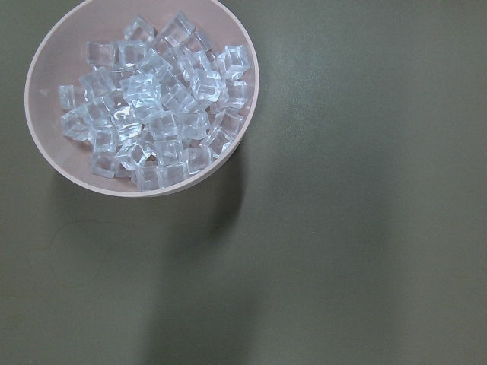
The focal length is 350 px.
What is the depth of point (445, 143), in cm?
37.3
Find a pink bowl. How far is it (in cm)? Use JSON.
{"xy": [100, 20], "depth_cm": 33.7}
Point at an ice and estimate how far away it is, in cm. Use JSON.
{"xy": [232, 60], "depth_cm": 31.6}
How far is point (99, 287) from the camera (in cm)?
35.2
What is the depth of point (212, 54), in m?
0.349
